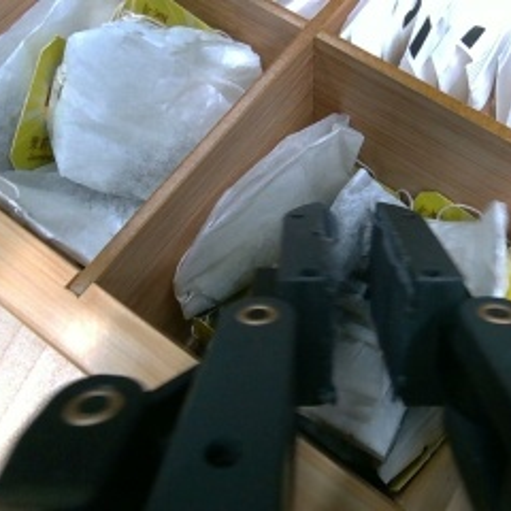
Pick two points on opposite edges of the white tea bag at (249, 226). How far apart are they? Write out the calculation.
Actual span ≈ 5.7 cm
Edge pixels: (178, 303), (347, 122)
Span in the image = √((347 − 178)² + (303 − 122)²) = 248 px
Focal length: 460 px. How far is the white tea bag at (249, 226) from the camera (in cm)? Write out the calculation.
Distance from the camera = focal length × actual span / span in the image = 460 × 5.7 / 248 = 10.6 cm
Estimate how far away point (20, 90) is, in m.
0.102
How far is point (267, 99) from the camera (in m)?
0.098
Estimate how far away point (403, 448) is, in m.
0.092
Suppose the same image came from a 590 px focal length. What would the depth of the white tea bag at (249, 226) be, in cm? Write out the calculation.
Distance from the camera = focal length × actual span / span in the image = 590 × 5.7 / 248 = 13.6 cm
